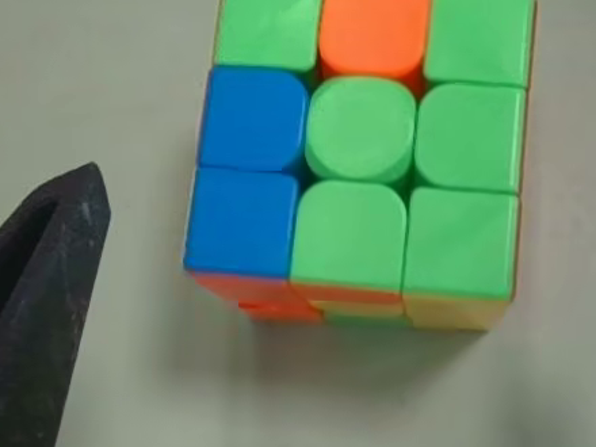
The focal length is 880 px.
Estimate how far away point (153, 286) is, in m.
0.201
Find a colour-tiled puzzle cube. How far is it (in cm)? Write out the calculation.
Position in the image: (352, 213)
Edges: (199, 140), (522, 163)
Apparent span = sqrt((522 - 199)^2 + (163 - 140)^2) = 324 px
Physical span ≈ 5.4 cm
Depth = focal length * physical span / apparent span = 880 * 5.4 / 324 = 14.7 cm
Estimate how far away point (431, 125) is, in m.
0.146
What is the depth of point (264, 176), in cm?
14.6
